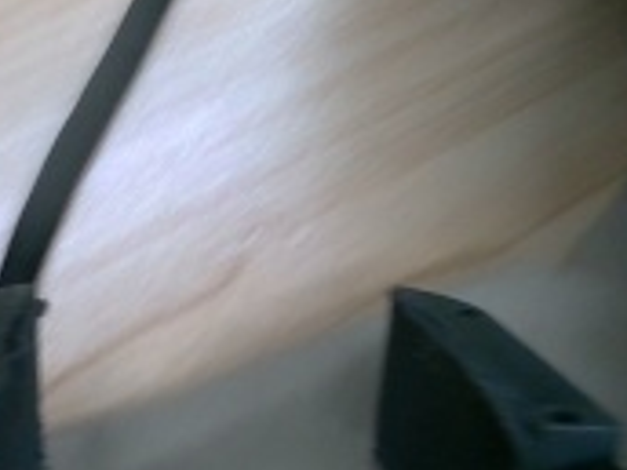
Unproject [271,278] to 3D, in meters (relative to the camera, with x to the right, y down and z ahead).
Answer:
(-0.007, 0.007, 0.131)

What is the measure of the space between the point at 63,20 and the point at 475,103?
79 mm

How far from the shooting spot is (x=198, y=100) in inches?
5.70

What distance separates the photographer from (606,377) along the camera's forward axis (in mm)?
128

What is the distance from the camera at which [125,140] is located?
0.138m

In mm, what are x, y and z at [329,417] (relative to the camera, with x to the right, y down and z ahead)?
(2, 28, 121)

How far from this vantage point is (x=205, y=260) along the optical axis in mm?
137

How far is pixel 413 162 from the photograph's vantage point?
0.155m

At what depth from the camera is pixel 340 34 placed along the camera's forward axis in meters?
0.158

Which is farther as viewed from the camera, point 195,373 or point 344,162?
point 344,162

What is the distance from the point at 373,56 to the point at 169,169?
0.046 meters

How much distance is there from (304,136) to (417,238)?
2.7 centimetres

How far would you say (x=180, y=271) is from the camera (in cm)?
13.5

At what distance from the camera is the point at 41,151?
5.19 inches

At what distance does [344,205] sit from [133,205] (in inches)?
1.51

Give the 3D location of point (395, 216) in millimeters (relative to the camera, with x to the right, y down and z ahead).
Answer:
(14, -3, 150)

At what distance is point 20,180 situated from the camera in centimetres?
12.9

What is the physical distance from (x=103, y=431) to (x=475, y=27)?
108 mm

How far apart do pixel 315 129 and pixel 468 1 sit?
44mm

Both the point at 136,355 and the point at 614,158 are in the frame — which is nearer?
the point at 136,355
